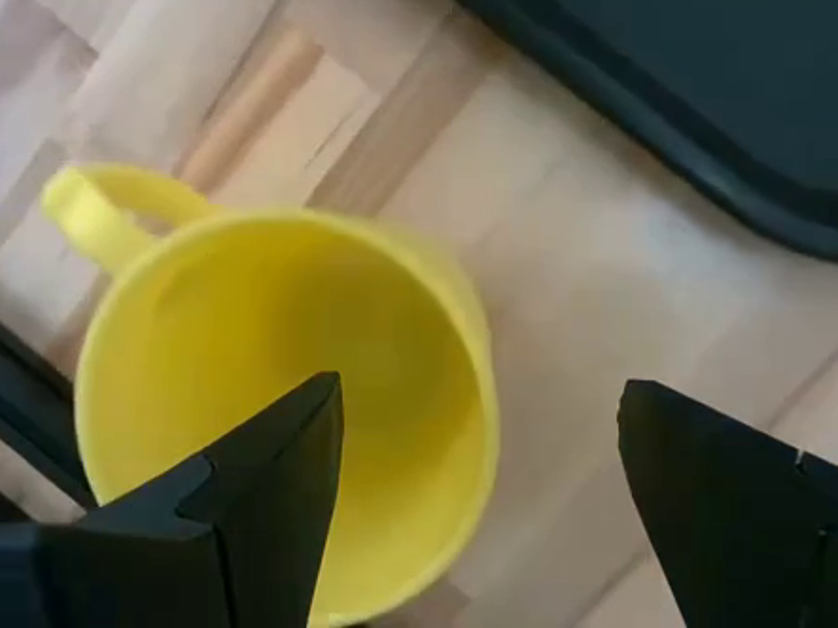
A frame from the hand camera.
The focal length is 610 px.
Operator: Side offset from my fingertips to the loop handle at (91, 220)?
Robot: left 10.0 cm
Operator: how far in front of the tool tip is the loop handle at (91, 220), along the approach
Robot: 6.4 cm
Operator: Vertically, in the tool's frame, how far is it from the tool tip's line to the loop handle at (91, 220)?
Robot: up 1.8 cm
